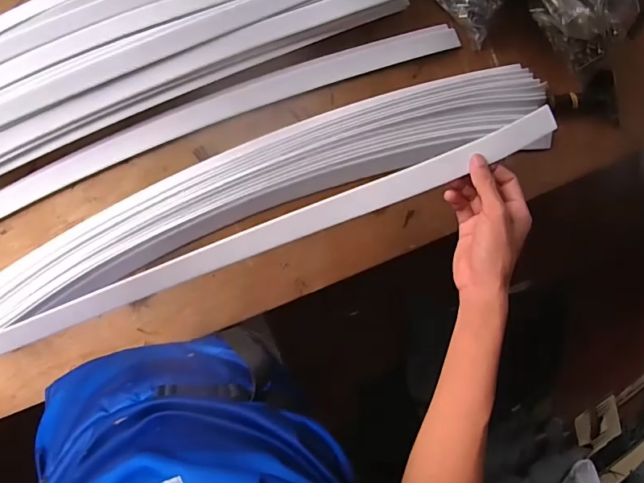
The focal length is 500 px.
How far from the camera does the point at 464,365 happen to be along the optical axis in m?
0.410

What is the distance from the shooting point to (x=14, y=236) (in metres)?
0.479

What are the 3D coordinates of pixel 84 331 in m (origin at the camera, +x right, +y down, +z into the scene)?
(-0.271, 0.101, 0.515)

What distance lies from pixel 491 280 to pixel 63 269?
0.431m

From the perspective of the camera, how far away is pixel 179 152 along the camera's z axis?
0.526 meters

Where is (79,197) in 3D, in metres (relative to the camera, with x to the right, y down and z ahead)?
(-0.261, -0.054, 0.497)

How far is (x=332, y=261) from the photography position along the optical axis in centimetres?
58.5

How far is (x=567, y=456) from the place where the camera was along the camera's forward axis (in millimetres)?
1450

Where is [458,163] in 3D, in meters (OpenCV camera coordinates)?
(0.131, -0.075, 0.456)

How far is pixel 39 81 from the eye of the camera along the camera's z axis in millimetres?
439

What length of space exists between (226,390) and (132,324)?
195mm

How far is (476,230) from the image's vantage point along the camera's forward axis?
0.430m

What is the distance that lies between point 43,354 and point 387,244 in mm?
436

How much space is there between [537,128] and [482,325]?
201 mm

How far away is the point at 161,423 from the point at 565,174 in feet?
2.085

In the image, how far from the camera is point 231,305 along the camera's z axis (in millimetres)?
559

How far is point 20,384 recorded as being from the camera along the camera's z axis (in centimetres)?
49.5
